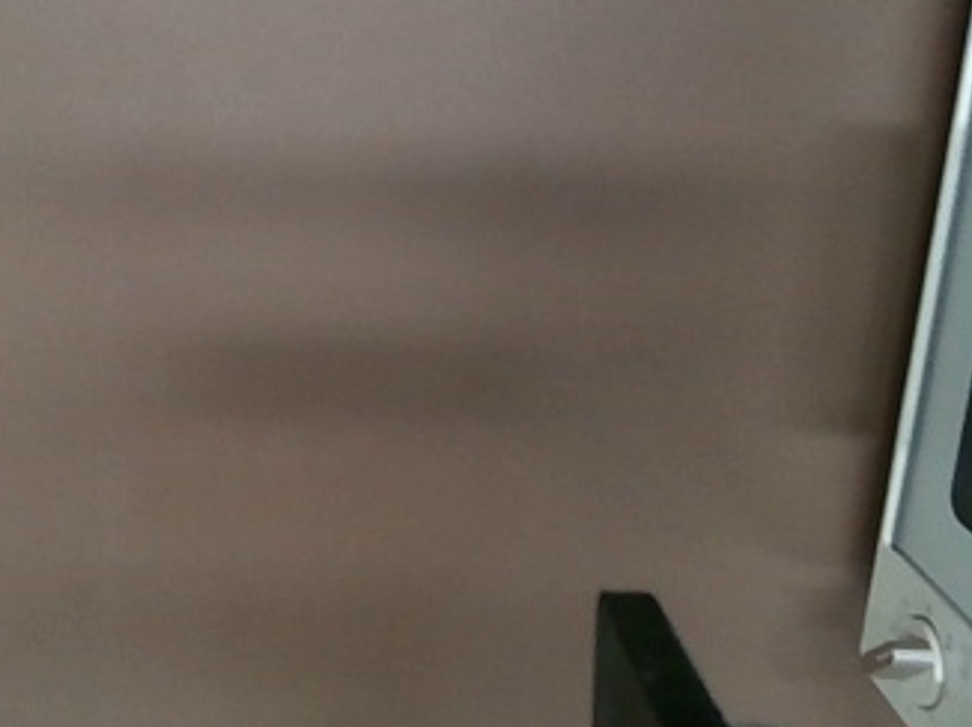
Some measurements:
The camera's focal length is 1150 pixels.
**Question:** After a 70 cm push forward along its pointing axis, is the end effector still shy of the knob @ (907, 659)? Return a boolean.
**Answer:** false

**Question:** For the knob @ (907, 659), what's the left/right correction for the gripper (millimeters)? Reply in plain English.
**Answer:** Lining my fingers up with the knob @ (907, 659) takes a sideways move of 239 mm to the right.

